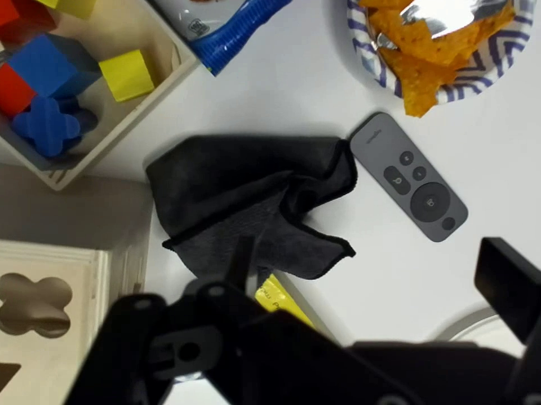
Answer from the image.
[request] Estimate the real-world distance between point (12, 365) and point (257, 318).
[reply] ~229 millimeters
[request] Give me the depth of point (72, 98).
[reply] ~320 millimeters
[request] Please estimate how far point (402, 55) lies from point (278, 93).
[reply] ~106 millimeters
[request] Point (12, 365) vs point (530, 88): is the first one nearer the camera? (yes/no)
[reply] Yes
